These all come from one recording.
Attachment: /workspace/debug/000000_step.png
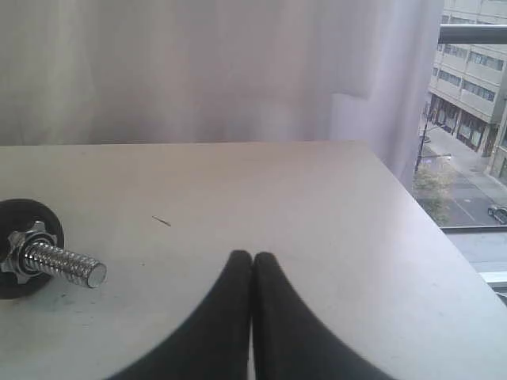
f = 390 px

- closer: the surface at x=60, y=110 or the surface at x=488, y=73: the surface at x=60, y=110
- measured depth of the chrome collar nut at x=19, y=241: 363mm
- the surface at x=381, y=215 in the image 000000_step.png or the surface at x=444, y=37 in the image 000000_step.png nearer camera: the surface at x=381, y=215 in the image 000000_step.png
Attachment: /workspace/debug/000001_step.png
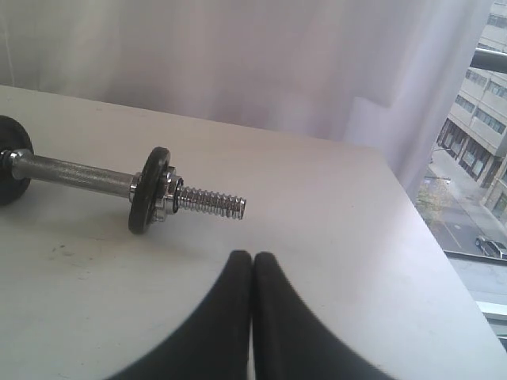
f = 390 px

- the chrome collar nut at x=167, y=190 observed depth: 398mm
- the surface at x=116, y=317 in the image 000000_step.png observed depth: 356mm
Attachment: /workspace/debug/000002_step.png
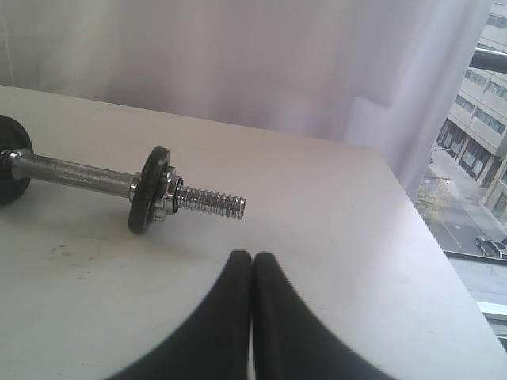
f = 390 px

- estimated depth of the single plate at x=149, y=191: 384mm
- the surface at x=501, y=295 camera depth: 1516mm
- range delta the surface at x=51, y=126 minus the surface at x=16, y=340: 327mm
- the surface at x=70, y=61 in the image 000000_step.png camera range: 735mm
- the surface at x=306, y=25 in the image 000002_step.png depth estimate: 720mm
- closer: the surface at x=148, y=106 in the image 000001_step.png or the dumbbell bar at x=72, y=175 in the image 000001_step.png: the dumbbell bar at x=72, y=175 in the image 000001_step.png
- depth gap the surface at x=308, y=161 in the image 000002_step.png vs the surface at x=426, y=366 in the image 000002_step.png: 329mm
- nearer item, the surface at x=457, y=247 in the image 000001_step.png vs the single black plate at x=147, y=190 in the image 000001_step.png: the single black plate at x=147, y=190 in the image 000001_step.png
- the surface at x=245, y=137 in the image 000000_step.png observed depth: 811mm
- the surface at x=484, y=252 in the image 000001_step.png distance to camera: 1777mm
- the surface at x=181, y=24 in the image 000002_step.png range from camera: 722mm
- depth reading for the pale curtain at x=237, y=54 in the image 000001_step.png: 745mm
